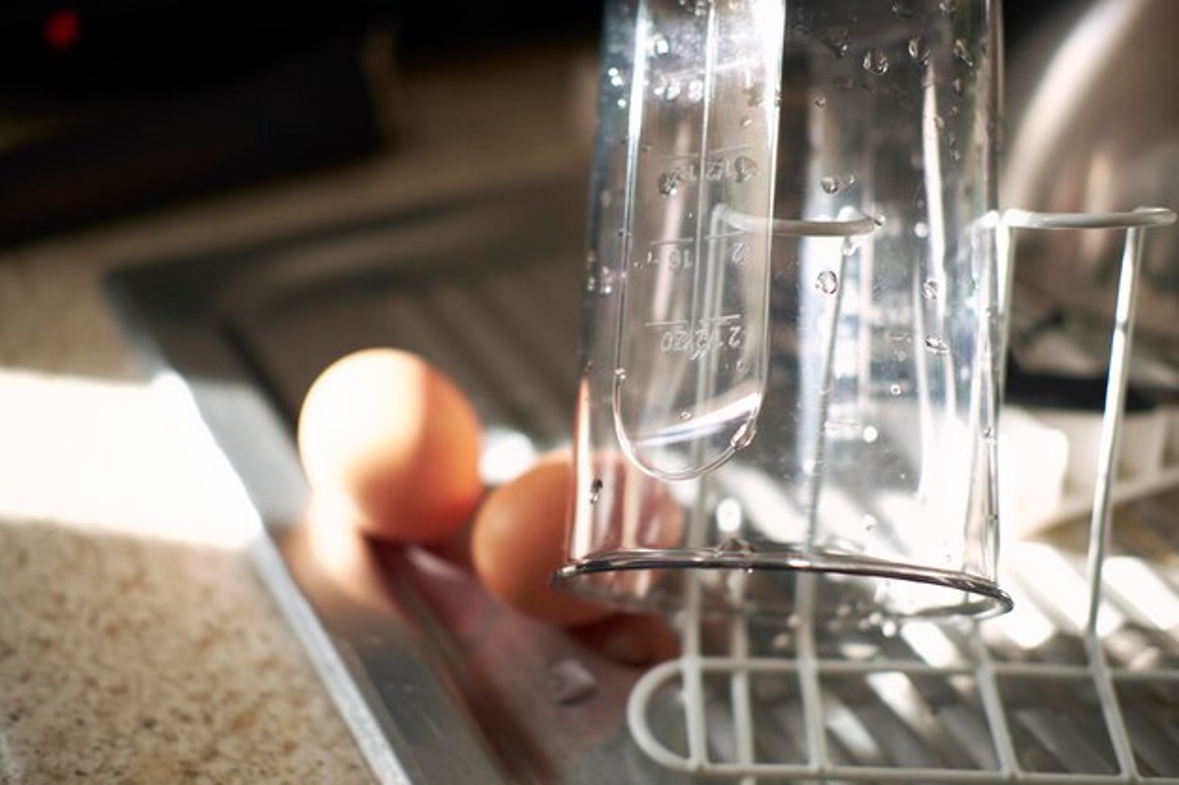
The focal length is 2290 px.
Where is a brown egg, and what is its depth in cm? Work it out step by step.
Pixel: (392, 445)
Edges: (332, 364), (458, 528)
Size in pixels = √((458 - 332)² + (528 - 364)²) = 207 px
Real size ≈ 4.7 cm
Depth = focal length × real size / size in pixels = 2290 × 4.7 / 207 = 52.0 cm
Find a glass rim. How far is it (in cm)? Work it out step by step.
Pixel: (784, 563)
Edges: (562, 567), (1010, 597)
Size in pixels = √((1010 - 562)² + (597 - 567)²) = 449 px
Real size ≈ 8.9 cm
Depth = focal length × real size / size in pixels = 2290 × 8.9 / 449 = 45.4 cm
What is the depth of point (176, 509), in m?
0.556
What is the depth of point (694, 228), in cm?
47.0
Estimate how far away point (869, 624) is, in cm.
51.5
